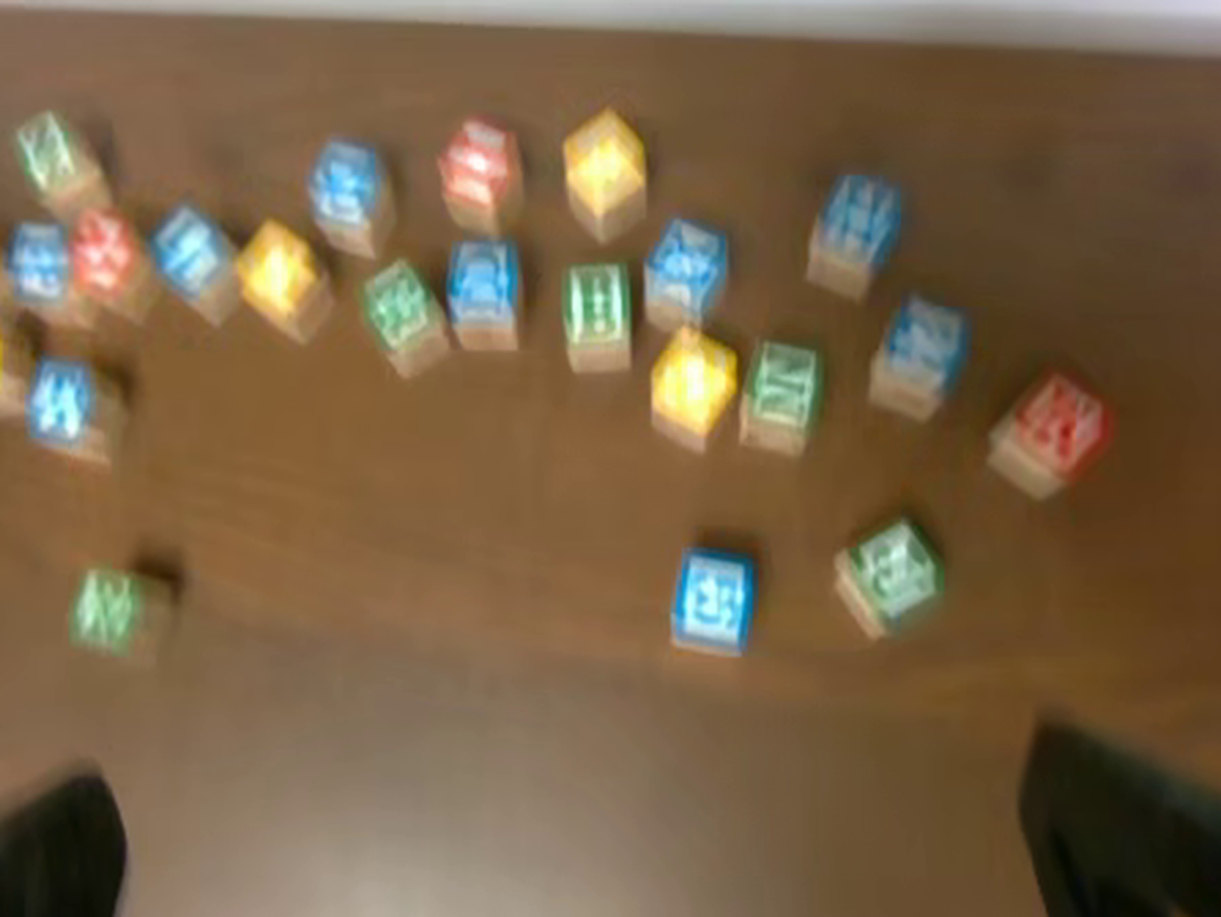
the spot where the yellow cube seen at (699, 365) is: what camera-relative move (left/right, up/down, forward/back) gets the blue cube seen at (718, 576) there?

0.5 centimeters left, 9.1 centimeters up, 1.8 centimeters forward

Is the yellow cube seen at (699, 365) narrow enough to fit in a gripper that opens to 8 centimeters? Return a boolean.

true

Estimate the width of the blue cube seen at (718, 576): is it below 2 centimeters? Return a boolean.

false

